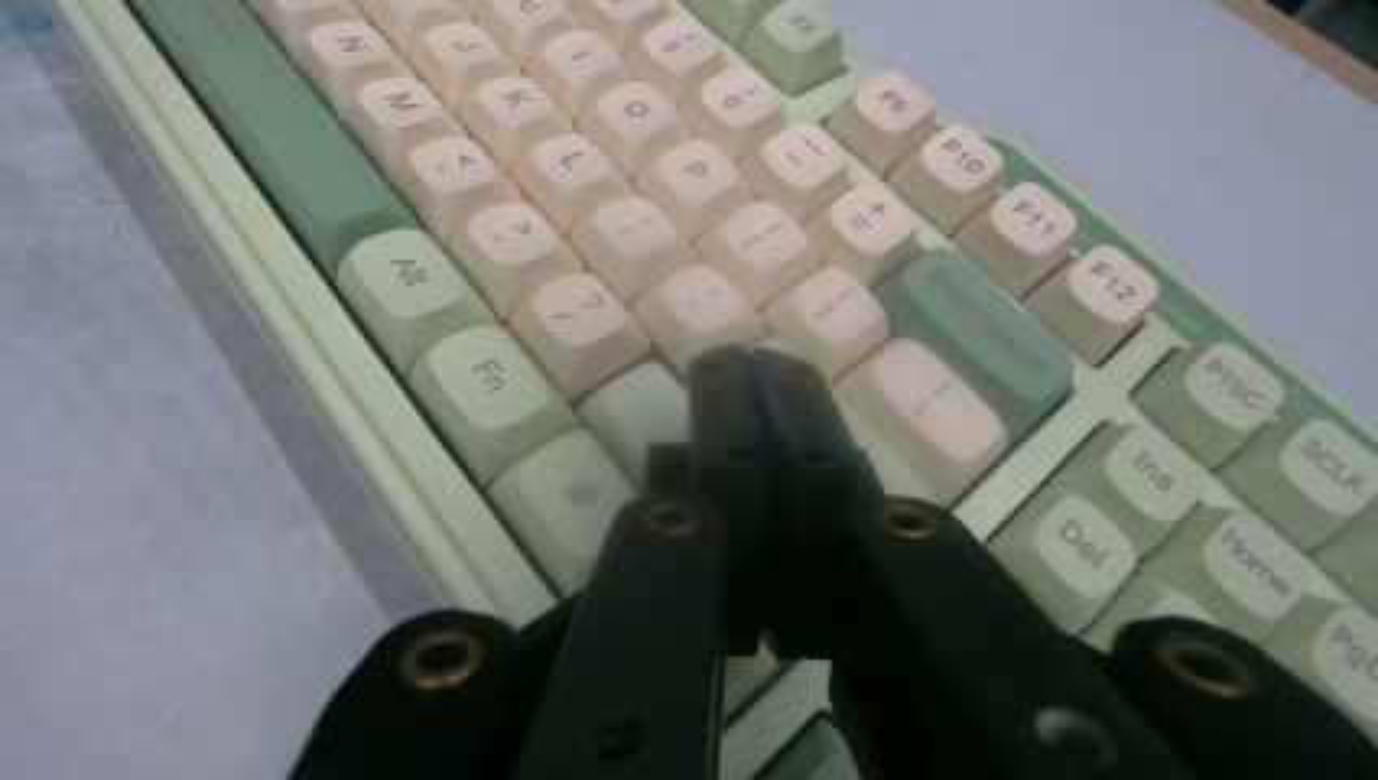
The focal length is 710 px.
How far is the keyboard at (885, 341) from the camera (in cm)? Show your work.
True span ≈ 21.3 cm
Edges: (210, 250), (1337, 403)
Span in the image = √((1337 − 210)² + (403 − 250)²) = 1137 px
Distance from the camera = focal length × true span ÷ span in the image = 710 × 21.3 ÷ 1137 = 13.3 cm
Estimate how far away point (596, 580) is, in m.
0.064
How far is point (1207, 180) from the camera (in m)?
0.229
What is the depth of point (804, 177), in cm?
13.6
